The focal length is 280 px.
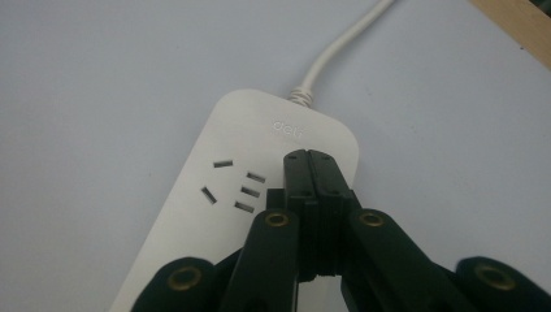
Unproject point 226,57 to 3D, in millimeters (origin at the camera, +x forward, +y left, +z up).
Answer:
(176, 30, 61)

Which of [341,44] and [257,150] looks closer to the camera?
[257,150]

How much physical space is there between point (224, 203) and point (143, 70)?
102mm

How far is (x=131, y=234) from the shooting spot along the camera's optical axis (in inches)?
5.09

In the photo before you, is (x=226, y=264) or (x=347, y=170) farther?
(x=347, y=170)

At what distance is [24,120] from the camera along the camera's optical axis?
14.2cm

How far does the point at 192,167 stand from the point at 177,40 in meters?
0.100

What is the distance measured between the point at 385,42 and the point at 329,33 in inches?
1.65

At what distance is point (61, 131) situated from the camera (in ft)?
0.467

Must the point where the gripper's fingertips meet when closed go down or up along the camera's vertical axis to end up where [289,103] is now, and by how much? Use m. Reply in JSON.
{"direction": "up", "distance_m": 0.031}

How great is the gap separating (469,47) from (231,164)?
21.2cm

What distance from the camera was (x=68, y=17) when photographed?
0.169m

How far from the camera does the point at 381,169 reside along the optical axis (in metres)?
0.163

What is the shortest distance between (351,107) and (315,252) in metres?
0.121

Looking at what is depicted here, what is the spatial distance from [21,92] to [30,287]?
0.098 meters

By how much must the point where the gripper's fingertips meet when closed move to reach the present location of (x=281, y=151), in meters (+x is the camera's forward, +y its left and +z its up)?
(0.011, 0.006, 0.008)

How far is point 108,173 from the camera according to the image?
0.138m

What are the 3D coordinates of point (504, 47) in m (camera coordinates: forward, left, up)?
(0.221, -0.181, 0.086)

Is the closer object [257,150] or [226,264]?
[226,264]

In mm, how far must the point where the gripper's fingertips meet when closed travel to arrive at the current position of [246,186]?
22

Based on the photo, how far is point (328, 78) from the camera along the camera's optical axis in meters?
0.182

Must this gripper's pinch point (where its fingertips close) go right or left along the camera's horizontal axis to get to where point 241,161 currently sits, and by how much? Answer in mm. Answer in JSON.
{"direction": "left", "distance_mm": 23}

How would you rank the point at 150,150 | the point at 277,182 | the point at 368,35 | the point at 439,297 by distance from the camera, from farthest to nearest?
the point at 368,35 > the point at 150,150 > the point at 277,182 > the point at 439,297

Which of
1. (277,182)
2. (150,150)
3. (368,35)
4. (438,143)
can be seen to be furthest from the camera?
(368,35)

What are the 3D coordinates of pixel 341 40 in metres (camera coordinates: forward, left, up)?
(0.188, -0.044, 0.077)

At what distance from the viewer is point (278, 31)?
0.191 metres

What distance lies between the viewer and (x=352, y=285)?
69mm
